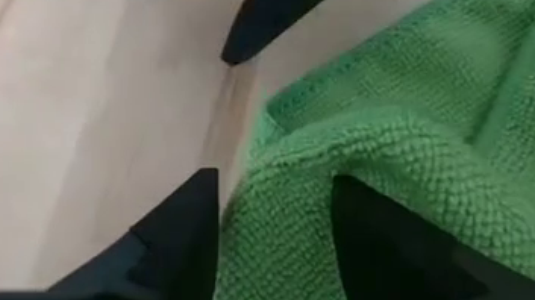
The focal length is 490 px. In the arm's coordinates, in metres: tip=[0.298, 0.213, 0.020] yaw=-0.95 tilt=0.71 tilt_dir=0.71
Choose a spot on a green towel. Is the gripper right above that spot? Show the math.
Green towel: pixel (519, 112)
Spot straight below the gripper: (278, 191)
Gap right in the image: about 0.067 m
Gap up in the image: about 0.025 m
Image right, in the arm's axes = (cos(yaw), sin(yaw)) = (cos(-0.95), sin(-0.95)) = (0.582, -0.813)
Image up, in the arm's axes = (-sin(yaw), cos(yaw)) = (0.813, 0.582)
Move = gap right * image right + gap up * image up = 0.067 * (0.582, -0.813) + 0.025 * (0.813, 0.582) = (0.059, -0.040) m
Target = tip + move = (0.298, 0.213) + (0.059, -0.040) = (0.357, 0.173) m
Length of the move = sqrt(0.059^2 + (-0.040)^2) = 0.071 m
Lined up (within 0.02 m)? 0.071 >= 0.02, so no
